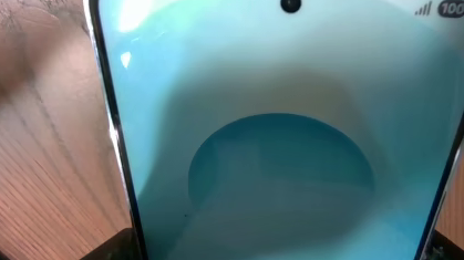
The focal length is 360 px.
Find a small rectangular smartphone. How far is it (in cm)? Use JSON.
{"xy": [295, 75], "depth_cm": 6.7}
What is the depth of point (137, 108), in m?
0.07
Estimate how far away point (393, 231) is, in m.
0.08
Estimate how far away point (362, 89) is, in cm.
6.8
